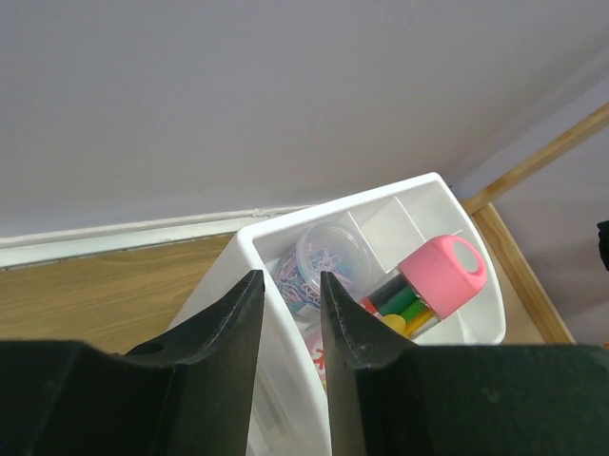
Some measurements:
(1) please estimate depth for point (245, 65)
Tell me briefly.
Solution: 32.2 centimeters from the camera.
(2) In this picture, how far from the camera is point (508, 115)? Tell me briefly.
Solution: Roughly 65.9 centimeters from the viewpoint.
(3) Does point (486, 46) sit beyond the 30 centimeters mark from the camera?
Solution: yes
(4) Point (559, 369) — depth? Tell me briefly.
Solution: Estimated at 3.3 centimeters.
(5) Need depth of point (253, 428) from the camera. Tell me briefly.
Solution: I'd estimate 27.5 centimeters.
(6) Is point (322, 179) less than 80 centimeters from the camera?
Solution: yes
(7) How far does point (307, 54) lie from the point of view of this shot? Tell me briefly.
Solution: Estimated at 34.1 centimeters.
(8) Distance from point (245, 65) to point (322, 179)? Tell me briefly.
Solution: Best guess: 27.8 centimeters.
